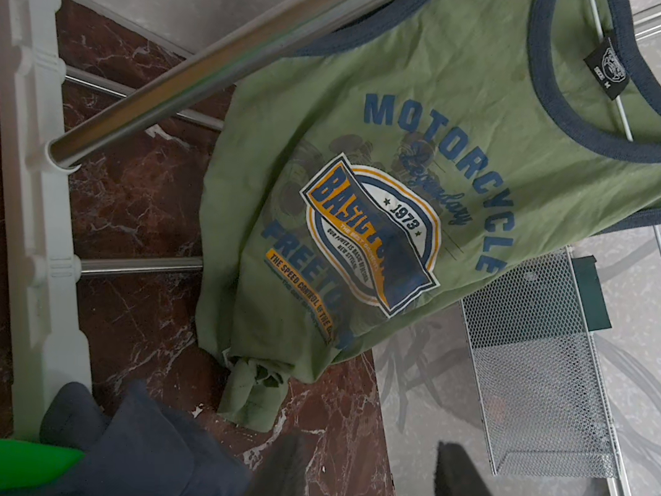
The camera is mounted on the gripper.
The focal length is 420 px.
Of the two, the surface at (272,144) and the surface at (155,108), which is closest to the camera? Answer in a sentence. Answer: Pretty sure it's the surface at (155,108).
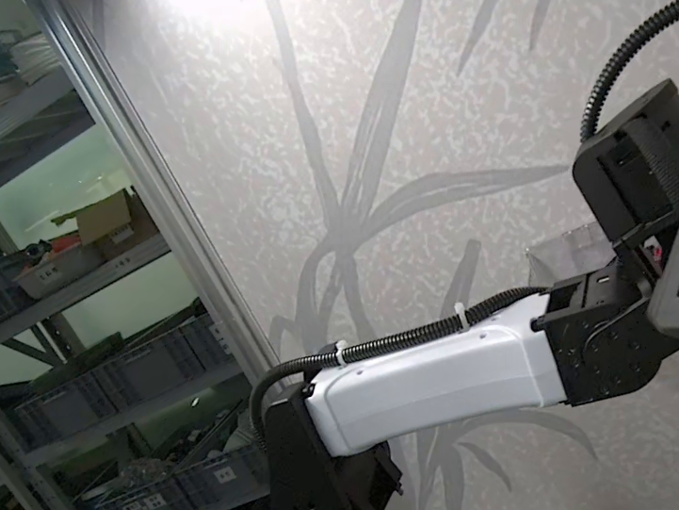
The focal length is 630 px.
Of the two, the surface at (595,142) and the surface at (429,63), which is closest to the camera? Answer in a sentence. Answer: Pretty sure it's the surface at (595,142).
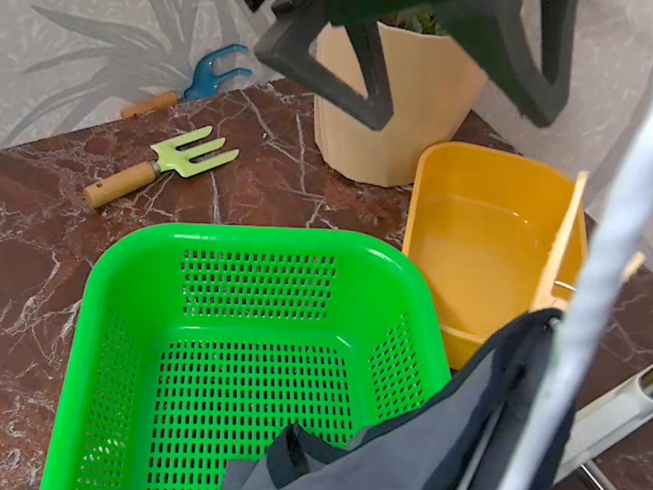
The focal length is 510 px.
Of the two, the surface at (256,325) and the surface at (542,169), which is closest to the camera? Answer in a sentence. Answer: Pretty sure it's the surface at (256,325).
